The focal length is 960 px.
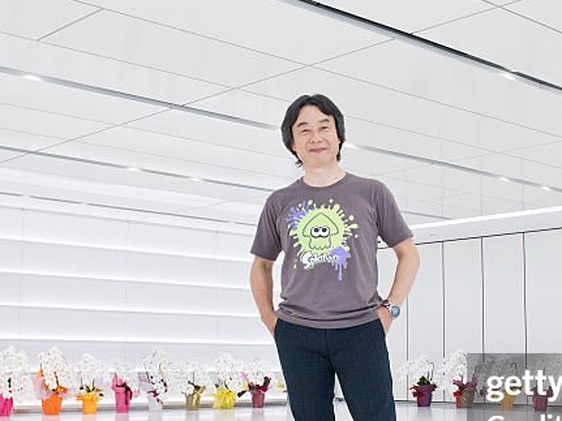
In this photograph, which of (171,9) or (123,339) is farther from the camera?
(123,339)

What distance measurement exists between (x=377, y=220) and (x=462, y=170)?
8788 mm

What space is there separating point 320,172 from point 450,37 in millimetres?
3744

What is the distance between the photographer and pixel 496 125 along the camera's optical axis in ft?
31.8

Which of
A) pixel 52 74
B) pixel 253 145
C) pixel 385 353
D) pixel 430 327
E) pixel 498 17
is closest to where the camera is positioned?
pixel 385 353

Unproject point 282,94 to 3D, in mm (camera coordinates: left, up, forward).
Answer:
(-18, 1040, 8697)

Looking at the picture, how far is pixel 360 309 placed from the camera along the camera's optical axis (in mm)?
3399

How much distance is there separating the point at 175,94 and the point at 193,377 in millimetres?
8145

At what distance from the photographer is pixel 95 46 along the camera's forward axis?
24.6ft

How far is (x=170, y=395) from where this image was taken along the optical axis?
1808 centimetres

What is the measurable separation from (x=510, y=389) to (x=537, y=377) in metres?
0.52

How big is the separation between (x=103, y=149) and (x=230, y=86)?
3.14 meters

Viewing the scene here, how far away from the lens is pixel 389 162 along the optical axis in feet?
38.2

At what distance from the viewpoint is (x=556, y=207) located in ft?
49.4

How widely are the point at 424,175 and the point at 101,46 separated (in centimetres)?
600

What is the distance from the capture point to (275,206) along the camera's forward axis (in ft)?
12.0

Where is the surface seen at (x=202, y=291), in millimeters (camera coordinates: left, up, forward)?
(1432, -1497, 17770)

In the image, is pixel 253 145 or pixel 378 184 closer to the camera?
pixel 378 184

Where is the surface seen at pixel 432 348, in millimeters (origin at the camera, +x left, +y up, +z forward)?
(-3043, -2779, 19053)

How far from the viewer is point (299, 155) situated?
370cm

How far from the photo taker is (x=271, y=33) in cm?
708

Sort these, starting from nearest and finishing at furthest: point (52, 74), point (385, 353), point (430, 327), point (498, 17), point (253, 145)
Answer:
1. point (385, 353)
2. point (498, 17)
3. point (52, 74)
4. point (253, 145)
5. point (430, 327)

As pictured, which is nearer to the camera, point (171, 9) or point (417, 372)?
point (171, 9)
